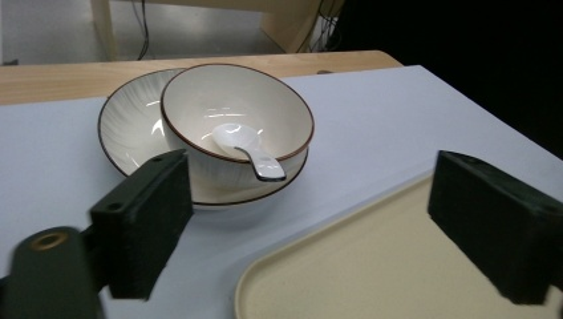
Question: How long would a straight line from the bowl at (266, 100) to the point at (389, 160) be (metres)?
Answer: approximately 0.180 m

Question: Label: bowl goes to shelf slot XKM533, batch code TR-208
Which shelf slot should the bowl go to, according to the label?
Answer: Slot XKM533

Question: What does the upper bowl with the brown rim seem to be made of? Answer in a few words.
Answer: Glazed ceramic

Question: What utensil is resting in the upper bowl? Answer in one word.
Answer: Spoon

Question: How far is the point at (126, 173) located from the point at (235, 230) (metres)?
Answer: approximately 0.089 m

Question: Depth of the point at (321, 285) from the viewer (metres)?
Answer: approximately 0.210 m

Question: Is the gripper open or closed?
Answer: It is open

